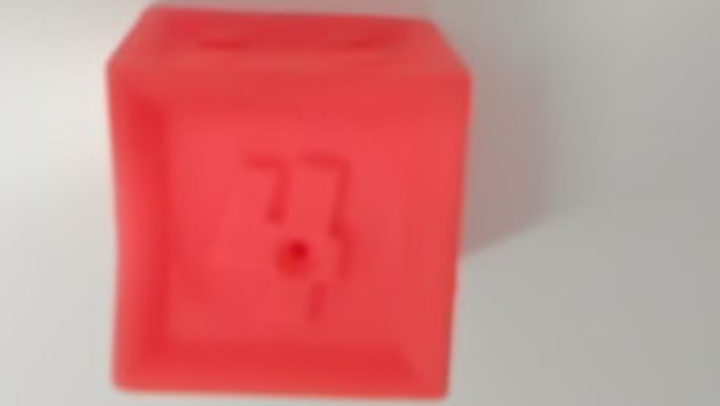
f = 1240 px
lens-to-glossy red plastic cube distance: 18.8 centimeters
the glossy red plastic cube - width: 5.2 centimeters
